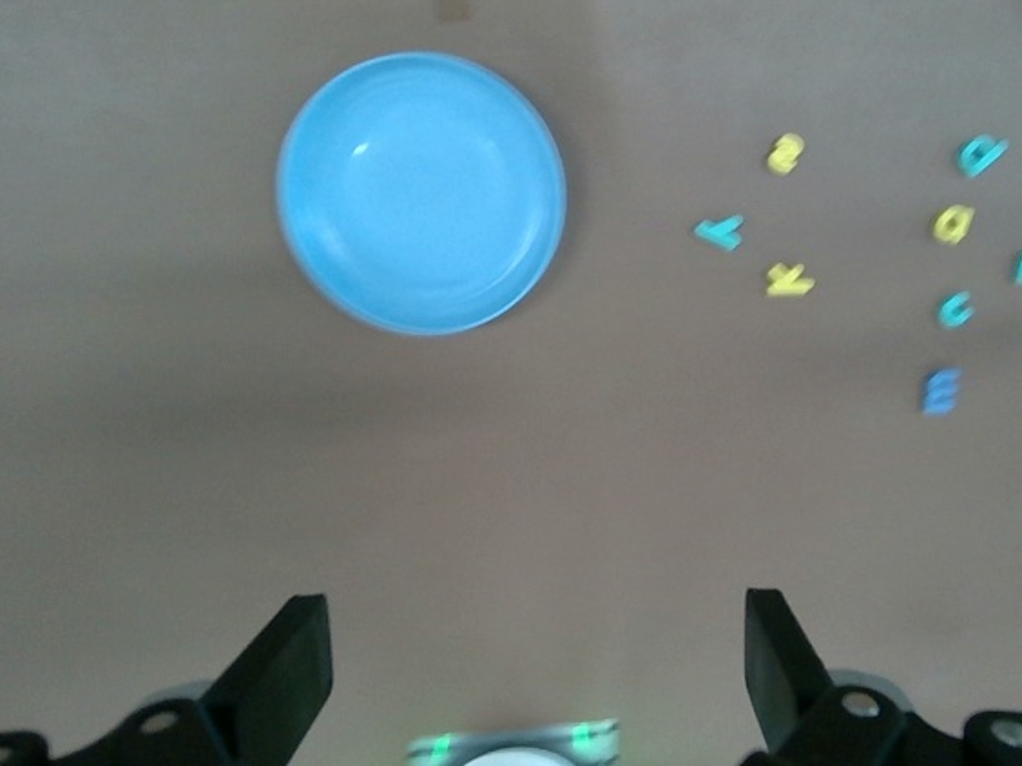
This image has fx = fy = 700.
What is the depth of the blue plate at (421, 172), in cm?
49.0
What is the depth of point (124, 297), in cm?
52.1
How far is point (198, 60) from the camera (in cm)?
48.1
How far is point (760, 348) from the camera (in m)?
0.579
